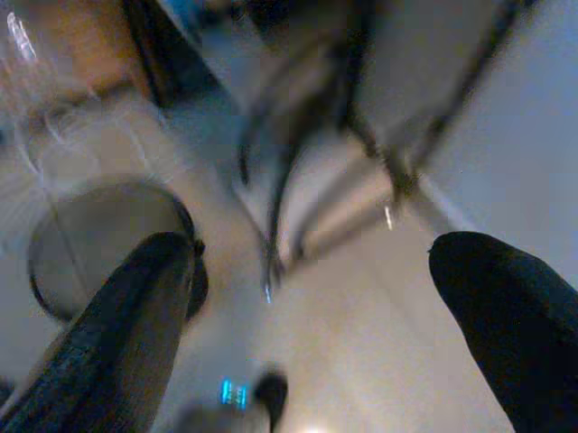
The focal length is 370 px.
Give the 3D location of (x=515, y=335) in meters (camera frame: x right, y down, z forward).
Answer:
(0.044, 0.024, 0.070)

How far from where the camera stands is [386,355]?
724 millimetres

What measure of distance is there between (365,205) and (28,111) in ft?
2.67

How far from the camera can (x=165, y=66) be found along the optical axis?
2.825ft

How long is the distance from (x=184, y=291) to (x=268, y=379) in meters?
0.67

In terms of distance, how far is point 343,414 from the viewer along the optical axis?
67.9cm

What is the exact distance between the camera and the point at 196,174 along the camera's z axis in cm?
88.0

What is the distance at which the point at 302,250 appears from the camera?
76.3cm

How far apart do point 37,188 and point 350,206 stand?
73.5 cm

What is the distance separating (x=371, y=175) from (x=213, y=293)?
434mm

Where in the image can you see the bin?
(99, 244)

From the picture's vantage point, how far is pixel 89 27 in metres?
0.92

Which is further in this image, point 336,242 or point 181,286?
point 336,242

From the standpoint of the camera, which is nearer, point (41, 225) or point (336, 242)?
point (41, 225)

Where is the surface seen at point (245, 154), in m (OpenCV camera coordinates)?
(-0.089, -0.120, 0.758)

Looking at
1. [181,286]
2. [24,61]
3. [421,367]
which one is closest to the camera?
[181,286]

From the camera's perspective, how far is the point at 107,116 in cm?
94.6

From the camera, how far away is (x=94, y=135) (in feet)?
3.03
